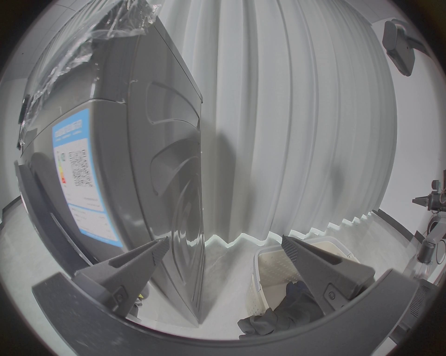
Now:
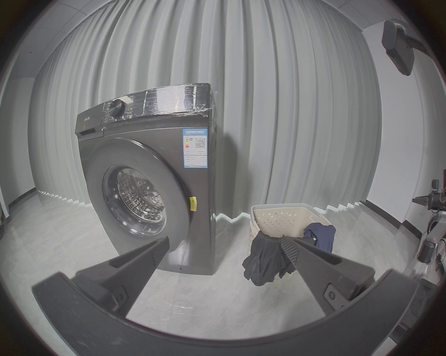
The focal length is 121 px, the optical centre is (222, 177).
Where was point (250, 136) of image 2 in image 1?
[254, 134]
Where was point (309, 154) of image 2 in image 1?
[330, 160]
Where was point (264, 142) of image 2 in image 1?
[273, 144]
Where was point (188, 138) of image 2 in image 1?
[59, 153]
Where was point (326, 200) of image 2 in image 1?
[342, 213]
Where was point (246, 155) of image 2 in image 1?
[247, 161]
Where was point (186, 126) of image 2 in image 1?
[55, 117]
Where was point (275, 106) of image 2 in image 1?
[290, 92]
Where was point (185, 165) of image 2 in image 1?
[81, 228]
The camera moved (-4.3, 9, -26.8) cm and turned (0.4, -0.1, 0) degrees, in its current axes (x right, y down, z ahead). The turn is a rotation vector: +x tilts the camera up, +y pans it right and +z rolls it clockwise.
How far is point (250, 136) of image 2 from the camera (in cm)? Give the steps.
Match in image 1: (254, 134)
Lens distortion: small
Corrected for the turn = (254, 134) rotated by (-0.4, 0.1, 0) degrees = (254, 135)
Disparity in x = 254 − 250 = 4 px, too small to triangulate
Depth by eye ≈ 89.7 cm
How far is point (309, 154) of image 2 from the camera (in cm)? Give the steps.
Match in image 1: (330, 160)
Lens distortion: too large to triangulate
Depth by eye ≈ 87.1 cm
